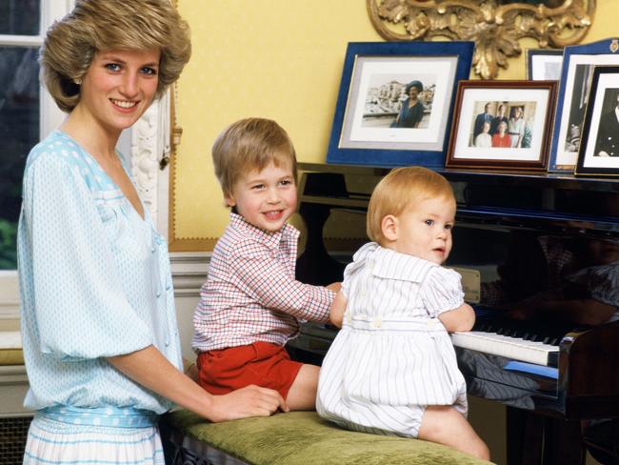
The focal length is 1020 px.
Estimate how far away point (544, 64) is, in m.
3.453
